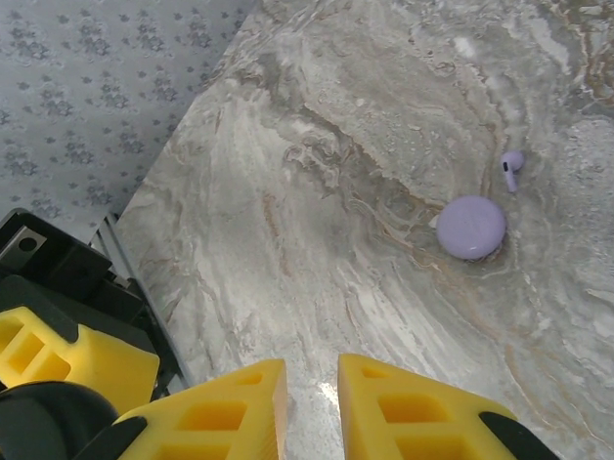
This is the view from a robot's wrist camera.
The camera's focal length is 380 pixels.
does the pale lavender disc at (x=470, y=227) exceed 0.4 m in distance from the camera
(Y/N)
N
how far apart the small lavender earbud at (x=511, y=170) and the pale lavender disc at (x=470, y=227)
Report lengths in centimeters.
5.4 cm
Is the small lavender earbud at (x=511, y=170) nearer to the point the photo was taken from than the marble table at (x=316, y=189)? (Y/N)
Y
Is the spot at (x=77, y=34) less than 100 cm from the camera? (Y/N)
Y
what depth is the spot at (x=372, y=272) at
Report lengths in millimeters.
340 mm
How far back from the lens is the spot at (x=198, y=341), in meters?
0.452 m
